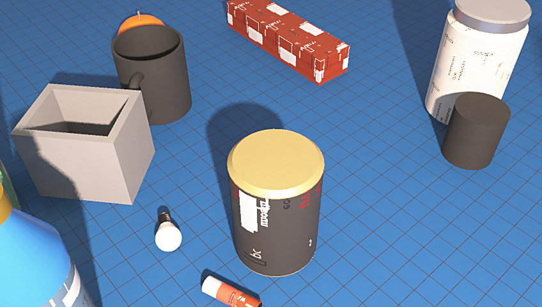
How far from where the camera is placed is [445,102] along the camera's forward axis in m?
0.55

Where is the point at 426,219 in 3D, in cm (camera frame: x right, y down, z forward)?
(14.8, 6.2, 47.1)

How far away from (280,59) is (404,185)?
255mm

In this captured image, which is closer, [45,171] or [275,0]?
[45,171]

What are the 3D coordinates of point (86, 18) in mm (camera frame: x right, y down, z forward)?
(-280, -205, 750)

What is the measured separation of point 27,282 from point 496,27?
0.44 meters

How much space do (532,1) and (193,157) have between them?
607 mm

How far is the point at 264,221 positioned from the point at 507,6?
33.0cm

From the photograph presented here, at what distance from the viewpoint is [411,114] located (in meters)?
0.58

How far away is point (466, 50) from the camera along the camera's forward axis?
19.47 inches

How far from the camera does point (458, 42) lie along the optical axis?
49.8 centimetres

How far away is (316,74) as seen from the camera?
0.61 metres

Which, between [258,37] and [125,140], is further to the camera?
[258,37]

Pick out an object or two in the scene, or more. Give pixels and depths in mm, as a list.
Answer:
- bulb (167, 233): 432 mm
- bin (85, 155): 444 mm
- cylinder (475, 130): 482 mm
- jar (476, 52): 490 mm

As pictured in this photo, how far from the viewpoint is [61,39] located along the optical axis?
706mm

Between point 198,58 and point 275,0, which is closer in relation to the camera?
point 198,58

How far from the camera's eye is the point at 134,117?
47.1 centimetres

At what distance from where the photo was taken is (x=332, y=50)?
61.0 centimetres
